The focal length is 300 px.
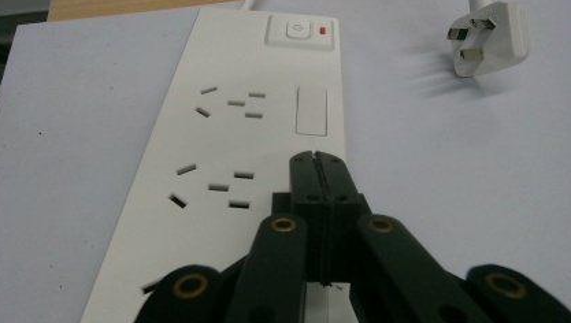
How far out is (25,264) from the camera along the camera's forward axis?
0.122 meters

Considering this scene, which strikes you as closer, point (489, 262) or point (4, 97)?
point (489, 262)

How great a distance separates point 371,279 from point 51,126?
179 millimetres

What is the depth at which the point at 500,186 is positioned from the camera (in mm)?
153

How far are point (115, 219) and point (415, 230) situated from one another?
5.44 inches

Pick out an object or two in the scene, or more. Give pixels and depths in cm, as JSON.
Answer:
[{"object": "plug", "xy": [489, 45], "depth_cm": 16.8}, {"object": "power strip", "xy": [226, 155], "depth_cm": 12.6}]

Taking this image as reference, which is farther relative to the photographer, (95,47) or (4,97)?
(95,47)

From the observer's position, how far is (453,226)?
0.463 feet

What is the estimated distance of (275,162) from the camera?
12.5 cm

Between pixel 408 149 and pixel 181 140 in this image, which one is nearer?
pixel 181 140

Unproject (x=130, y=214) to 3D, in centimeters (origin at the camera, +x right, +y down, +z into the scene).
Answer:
(-5.8, 2.0, 11.1)

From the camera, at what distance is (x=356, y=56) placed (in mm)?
202

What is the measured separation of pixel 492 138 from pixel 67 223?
22.4 centimetres

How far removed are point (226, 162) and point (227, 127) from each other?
0.059 ft

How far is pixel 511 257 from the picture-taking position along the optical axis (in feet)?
0.440

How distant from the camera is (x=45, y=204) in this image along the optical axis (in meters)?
0.136

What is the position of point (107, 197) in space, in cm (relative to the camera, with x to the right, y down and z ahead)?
(-8.4, 1.7, 13.9)

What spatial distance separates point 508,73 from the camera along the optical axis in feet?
0.656
